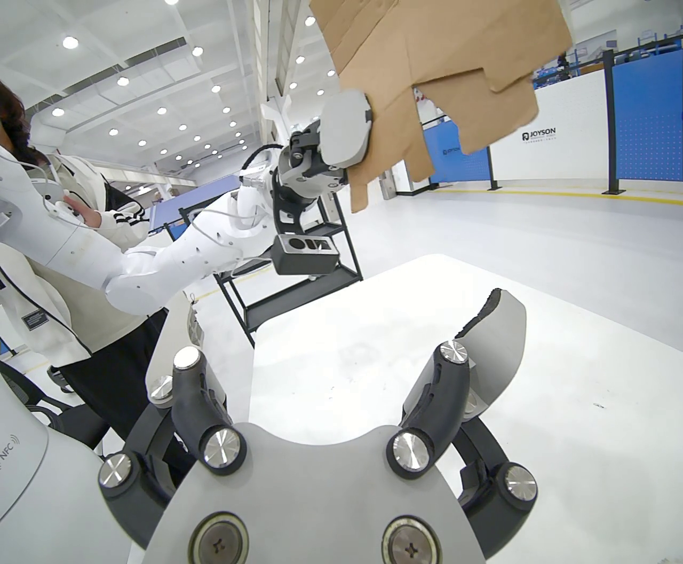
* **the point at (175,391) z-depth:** 7.9 centimeters.
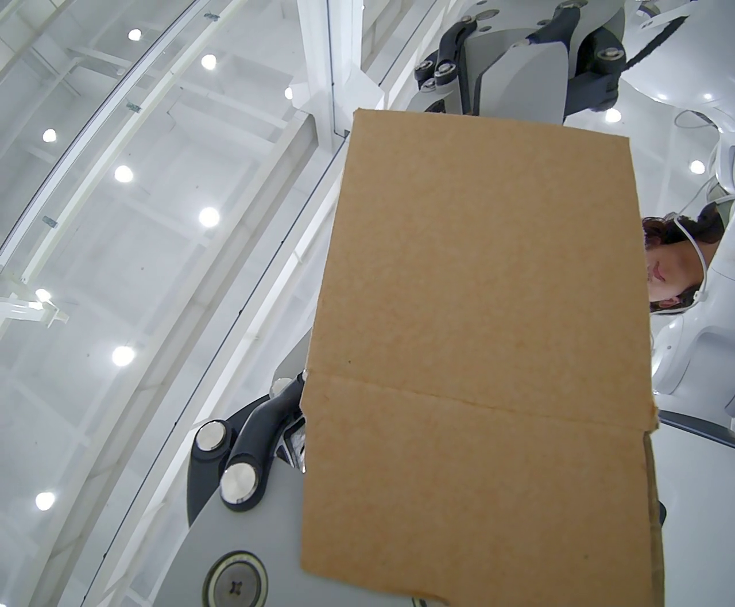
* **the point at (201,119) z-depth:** 346.5 centimeters.
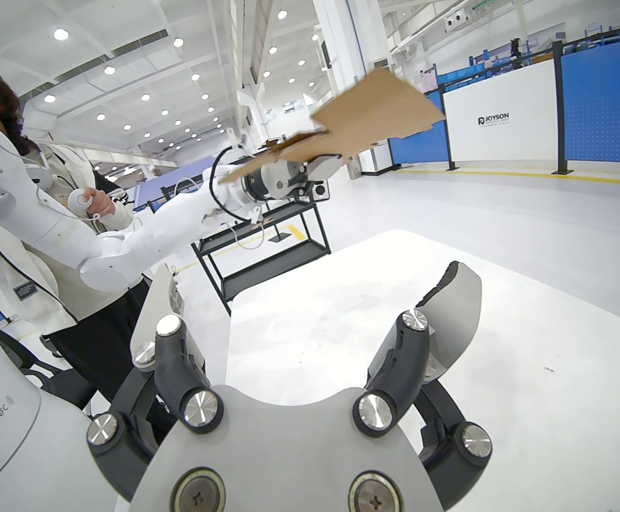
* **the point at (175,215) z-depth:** 40.7 centimeters.
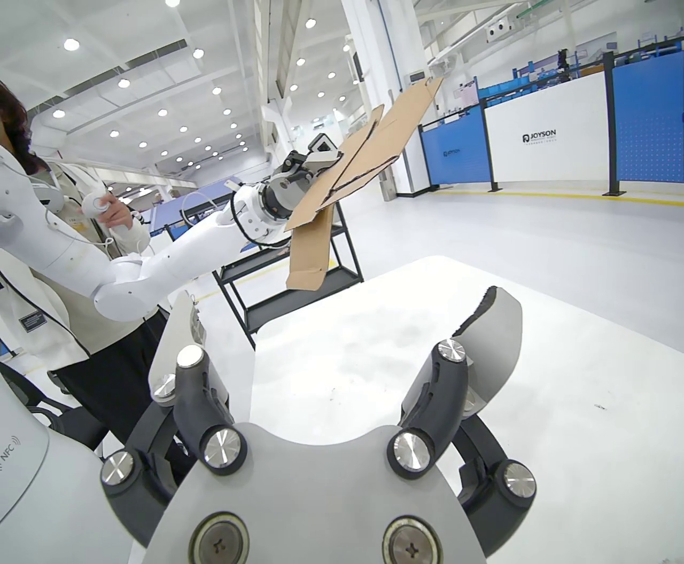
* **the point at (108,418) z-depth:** 66.8 centimeters.
